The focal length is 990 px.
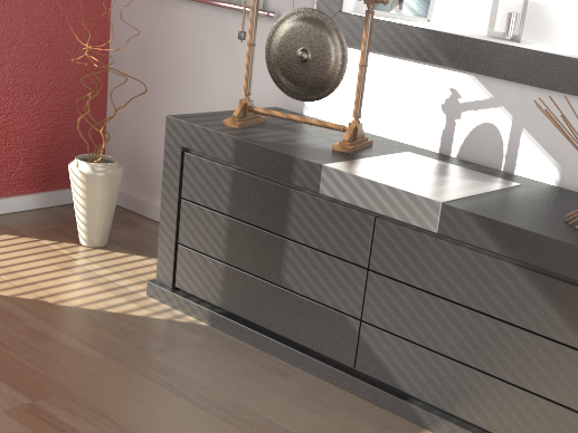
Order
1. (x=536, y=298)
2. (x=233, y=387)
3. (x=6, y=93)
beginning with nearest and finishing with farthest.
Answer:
(x=536, y=298), (x=233, y=387), (x=6, y=93)

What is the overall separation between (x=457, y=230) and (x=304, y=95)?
2.62 feet

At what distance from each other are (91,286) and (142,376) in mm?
692

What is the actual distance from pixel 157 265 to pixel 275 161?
2.18ft

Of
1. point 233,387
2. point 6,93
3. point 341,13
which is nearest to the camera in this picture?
point 233,387

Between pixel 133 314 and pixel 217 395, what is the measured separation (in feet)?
1.95

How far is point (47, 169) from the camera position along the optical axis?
13.5 feet

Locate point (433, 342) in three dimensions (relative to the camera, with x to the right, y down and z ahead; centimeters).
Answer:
(38, 33, 256)

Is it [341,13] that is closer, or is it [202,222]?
[202,222]

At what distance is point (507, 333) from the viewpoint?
94.7 inches

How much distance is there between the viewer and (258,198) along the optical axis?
9.59 feet

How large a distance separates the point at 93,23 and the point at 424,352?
219 cm

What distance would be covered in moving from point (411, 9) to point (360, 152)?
61 cm

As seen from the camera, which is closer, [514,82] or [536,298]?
[536,298]

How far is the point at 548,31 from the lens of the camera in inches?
122

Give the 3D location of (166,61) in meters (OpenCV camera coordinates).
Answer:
(-0.48, -0.60, 3.95)

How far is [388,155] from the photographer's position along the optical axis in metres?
2.94

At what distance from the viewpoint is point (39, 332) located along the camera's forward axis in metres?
2.95

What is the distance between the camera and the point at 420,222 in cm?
254

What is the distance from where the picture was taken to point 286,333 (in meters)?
2.92

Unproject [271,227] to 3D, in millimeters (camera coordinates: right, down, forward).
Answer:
(-51, 32, 2905)

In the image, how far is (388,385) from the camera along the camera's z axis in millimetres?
2714

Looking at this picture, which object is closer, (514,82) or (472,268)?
(472,268)
